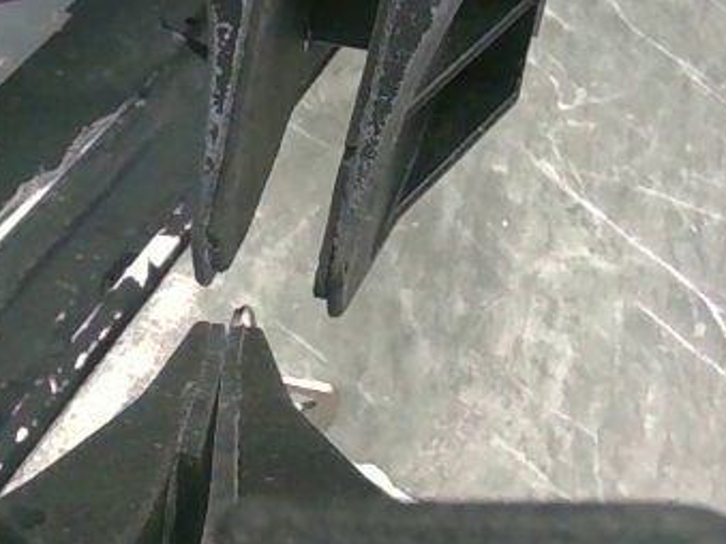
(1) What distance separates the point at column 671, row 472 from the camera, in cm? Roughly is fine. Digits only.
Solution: 40
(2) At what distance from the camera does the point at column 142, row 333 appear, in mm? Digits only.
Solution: 375
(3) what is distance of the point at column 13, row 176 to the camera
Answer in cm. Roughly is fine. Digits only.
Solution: 40
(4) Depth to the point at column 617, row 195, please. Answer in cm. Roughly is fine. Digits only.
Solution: 48
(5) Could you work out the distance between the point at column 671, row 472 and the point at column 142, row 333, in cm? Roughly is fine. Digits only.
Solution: 22
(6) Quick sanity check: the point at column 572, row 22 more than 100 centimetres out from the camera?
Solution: no
